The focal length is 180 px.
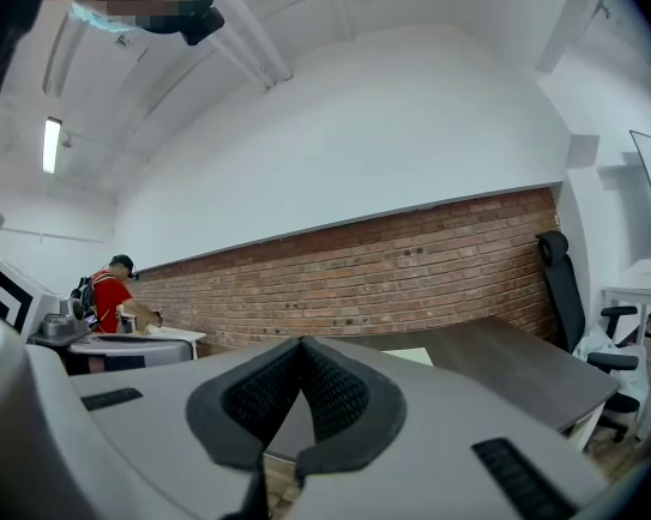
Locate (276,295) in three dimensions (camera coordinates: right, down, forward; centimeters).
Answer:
(-34.0, 25.1, 122.7)

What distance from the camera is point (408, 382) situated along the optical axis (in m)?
0.057

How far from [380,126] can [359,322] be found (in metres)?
1.188

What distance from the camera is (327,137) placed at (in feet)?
3.313

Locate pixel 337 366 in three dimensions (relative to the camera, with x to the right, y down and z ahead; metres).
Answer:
(0.006, 0.046, 0.074)

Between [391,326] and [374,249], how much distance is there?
0.457 meters

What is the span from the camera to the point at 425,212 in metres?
0.983

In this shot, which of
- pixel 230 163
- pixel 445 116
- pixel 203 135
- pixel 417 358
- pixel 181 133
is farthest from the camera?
pixel 181 133

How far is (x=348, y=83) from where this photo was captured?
3.211 feet

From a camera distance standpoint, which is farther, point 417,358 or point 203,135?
point 203,135

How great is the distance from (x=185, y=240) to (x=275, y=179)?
1.050m

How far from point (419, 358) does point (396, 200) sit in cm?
73.0

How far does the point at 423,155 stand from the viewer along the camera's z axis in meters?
0.853

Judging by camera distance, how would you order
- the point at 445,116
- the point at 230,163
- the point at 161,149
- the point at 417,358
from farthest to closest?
the point at 161,149, the point at 230,163, the point at 445,116, the point at 417,358

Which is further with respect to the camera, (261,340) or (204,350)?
(204,350)

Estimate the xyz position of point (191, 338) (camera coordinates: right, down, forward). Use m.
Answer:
(-1.056, 0.657, 1.175)

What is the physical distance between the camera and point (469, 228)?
35.73 inches

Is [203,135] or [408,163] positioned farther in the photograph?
[203,135]

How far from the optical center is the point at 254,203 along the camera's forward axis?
114.6cm

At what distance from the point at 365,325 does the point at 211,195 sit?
1.518 meters

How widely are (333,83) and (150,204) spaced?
2.528 metres

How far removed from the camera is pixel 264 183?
3.709ft

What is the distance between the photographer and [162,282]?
5.511 ft
